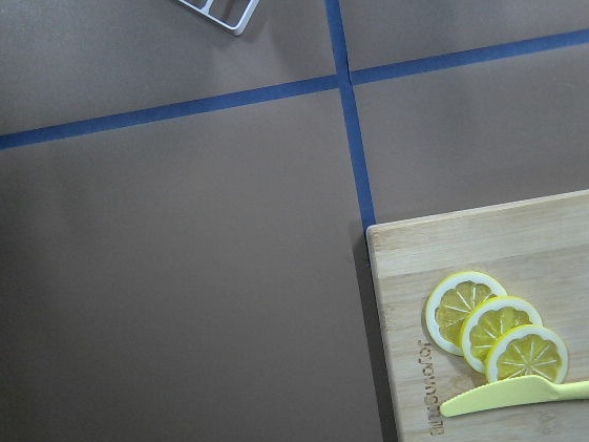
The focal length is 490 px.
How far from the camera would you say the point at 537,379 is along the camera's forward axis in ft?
1.103

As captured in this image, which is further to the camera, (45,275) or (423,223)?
(45,275)

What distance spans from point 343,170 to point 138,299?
7.16 inches

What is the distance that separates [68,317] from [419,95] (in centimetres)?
30.9

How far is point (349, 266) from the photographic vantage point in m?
0.362

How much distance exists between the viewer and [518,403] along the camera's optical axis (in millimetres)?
342

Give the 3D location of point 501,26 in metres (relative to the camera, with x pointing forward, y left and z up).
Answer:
(0.348, -0.149, 0.140)

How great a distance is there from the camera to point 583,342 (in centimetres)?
34.4

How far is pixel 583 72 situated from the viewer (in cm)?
34.7

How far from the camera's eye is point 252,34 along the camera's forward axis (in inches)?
13.95

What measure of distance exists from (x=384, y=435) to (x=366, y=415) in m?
0.021

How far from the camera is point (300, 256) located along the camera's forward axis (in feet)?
1.191

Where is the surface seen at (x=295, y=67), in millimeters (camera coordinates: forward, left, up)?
(355, -1, 112)

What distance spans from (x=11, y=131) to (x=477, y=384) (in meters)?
0.388

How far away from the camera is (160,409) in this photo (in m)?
0.373

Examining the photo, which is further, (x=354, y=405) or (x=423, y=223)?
(x=354, y=405)

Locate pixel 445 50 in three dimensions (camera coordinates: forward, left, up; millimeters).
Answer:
(350, -109, 123)

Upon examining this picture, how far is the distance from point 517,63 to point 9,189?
385 mm

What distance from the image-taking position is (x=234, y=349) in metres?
0.369

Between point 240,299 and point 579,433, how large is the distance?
265 mm
